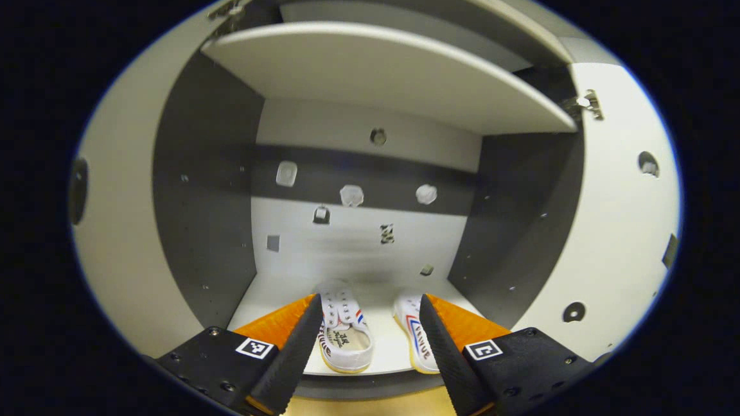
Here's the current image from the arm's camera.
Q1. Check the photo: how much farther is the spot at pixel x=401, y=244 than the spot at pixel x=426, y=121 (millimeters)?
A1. 70 mm, approximately.

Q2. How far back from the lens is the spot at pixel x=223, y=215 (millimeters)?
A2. 247 mm.

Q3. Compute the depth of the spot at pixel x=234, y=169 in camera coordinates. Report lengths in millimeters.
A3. About 266 mm from the camera.

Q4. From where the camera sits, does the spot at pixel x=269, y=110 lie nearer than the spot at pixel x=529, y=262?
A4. Nope.

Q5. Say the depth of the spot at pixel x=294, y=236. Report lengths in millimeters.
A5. Maybe 397 mm.

